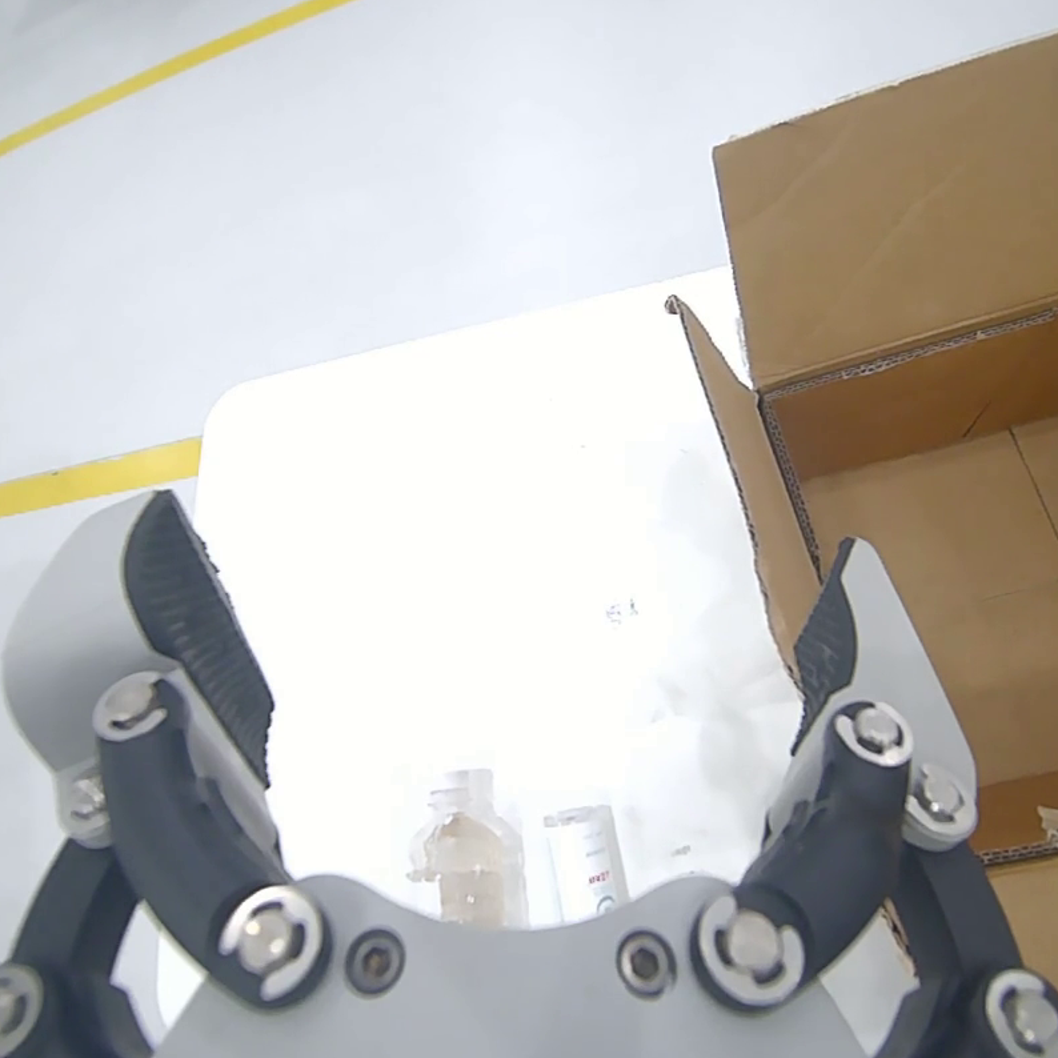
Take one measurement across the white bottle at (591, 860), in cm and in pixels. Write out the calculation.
True span ≈ 4.5 cm
Edges: (552, 869), (619, 855)
Span in pixels = √((619 - 552)² + (869 - 855)²) = 68 px
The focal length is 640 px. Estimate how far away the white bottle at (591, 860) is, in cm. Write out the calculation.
Depth = focal length · true span / span in pixels = 640 · 4.5 / 68 = 42.4 cm
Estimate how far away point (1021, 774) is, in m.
0.375
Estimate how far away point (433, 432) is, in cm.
57.2
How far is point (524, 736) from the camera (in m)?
0.475
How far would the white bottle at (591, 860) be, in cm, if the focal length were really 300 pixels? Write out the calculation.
Depth = focal length · true span / span in pixels = 300 · 4.5 / 68 = 19.9 cm
